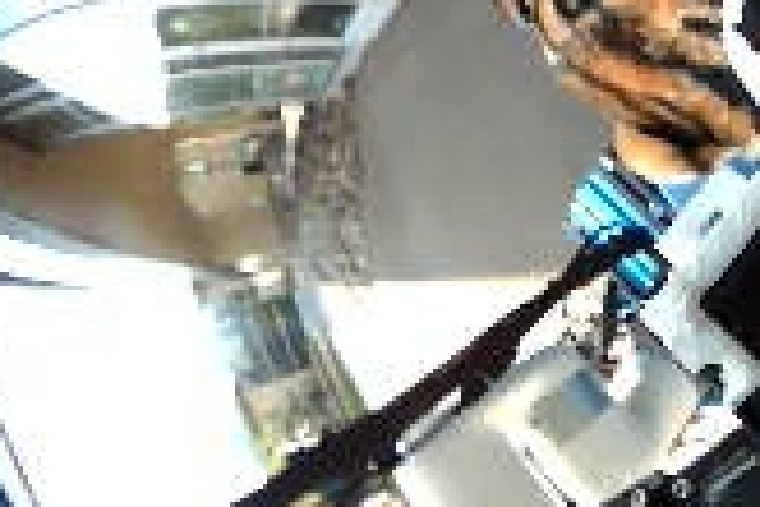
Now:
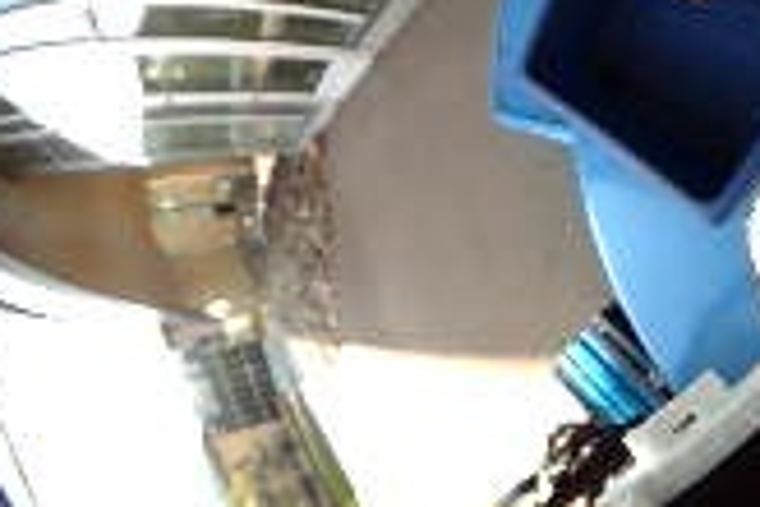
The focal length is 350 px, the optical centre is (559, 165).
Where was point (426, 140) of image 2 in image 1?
[453, 72]
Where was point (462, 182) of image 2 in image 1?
[488, 107]
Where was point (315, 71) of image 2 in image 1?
[342, 15]
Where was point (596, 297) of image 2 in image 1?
hidden
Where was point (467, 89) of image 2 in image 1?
[492, 19]
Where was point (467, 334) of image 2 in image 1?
[492, 255]
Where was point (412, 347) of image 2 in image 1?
[439, 276]
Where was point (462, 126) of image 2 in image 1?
[488, 54]
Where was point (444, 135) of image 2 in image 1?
[471, 65]
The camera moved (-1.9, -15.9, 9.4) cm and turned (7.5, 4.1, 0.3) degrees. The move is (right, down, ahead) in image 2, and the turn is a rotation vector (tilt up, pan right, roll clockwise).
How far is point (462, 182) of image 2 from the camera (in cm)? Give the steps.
Match in image 1: (488, 107)
Lens distortion: small
With the camera's turn undone = (488, 107) rotated by (-7.5, -4.1, -0.3) degrees = (462, 153)
Disparity in y = 153 - 182 = -29 px
Pixels from centre = 153 - 165 = -12 px
Depth = (focal length * move down - pixels from centre * move ahead) / disparity = (350 * (-15.9) - (-12) * 9.4) / (-29) = (-5565 - (-112.8)) / (-29) = -5452.2 / (-29) = 188.0 cm
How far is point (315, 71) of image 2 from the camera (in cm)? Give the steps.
Match in image 1: (342, 15)
Lens distortion: too large to triangulate
Estimated depth ~ 256.1 cm
